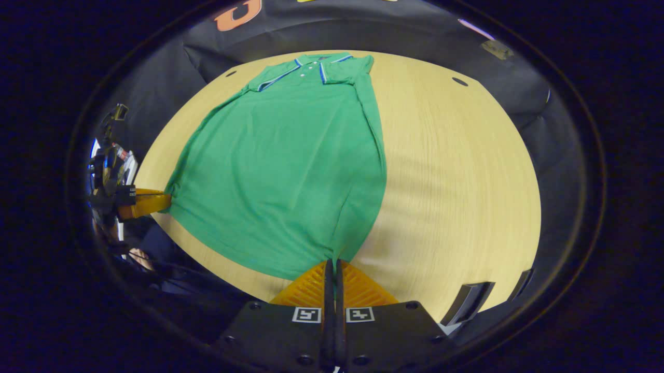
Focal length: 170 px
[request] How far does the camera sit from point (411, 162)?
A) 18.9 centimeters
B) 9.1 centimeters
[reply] A)
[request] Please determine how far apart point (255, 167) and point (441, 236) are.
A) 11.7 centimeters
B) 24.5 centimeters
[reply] B)
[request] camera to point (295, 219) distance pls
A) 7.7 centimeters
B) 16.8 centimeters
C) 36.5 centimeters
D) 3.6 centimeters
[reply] B)
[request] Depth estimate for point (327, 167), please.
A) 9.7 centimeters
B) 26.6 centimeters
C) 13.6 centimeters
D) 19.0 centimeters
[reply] D)
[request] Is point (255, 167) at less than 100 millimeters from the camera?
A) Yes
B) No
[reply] B)
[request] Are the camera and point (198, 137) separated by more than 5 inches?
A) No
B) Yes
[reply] B)
